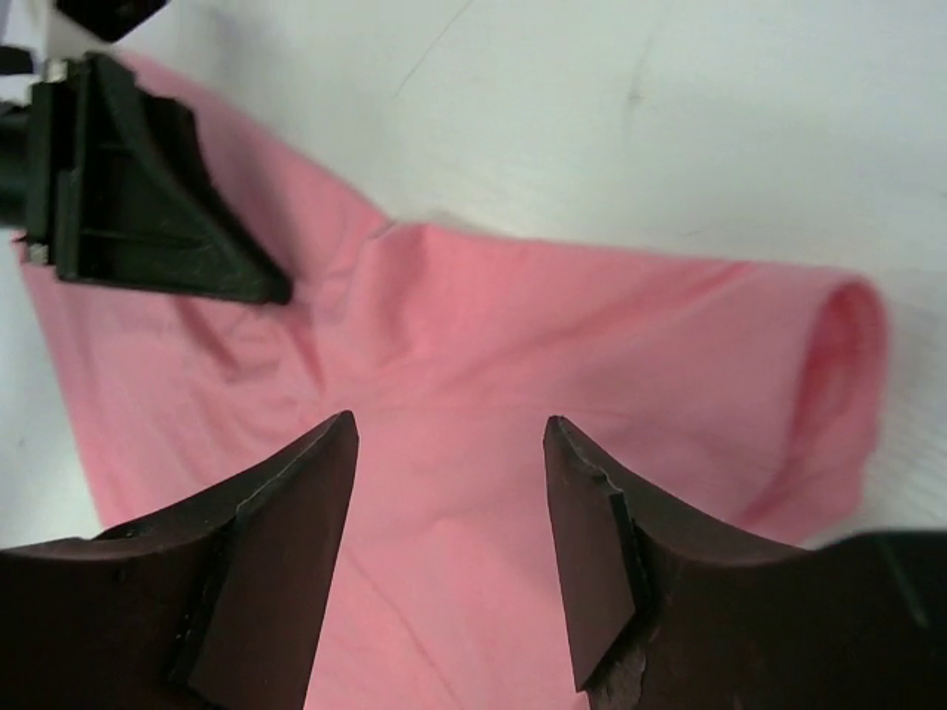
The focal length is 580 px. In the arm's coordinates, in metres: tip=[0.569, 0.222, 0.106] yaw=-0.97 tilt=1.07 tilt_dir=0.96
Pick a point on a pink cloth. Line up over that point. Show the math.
Pink cloth: pixel (728, 377)
Where the gripper would land: (574, 423)
Offset right in the picture ≈ 0.054 m
Offset up in the picture ≈ 0.015 m
Picture right, in the arm's axes = (cos(yaw), sin(yaw)) = (cos(-0.97), sin(-0.97)) = (0.565, -0.825)
Picture up, in the arm's axes = (-sin(yaw), cos(yaw)) = (0.825, 0.565)
Move = offset right × picture right + offset up × picture up = 0.054 × (0.565, -0.825) + 0.015 × (0.825, 0.565) = (0.043, -0.036) m
Goal = tip + move = (0.569, 0.222) + (0.043, -0.036) = (0.612, 0.186) m
Length of the move = √(0.043² + (-0.036)²) = 0.056 m
Lined up already (within 0.02 m)? 0.056 ≥ 0.02, so no
